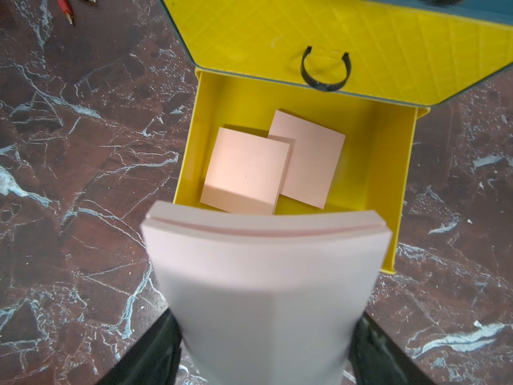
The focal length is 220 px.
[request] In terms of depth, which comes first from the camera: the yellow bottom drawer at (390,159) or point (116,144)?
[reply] The yellow bottom drawer at (390,159).
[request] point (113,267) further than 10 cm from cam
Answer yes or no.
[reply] Yes
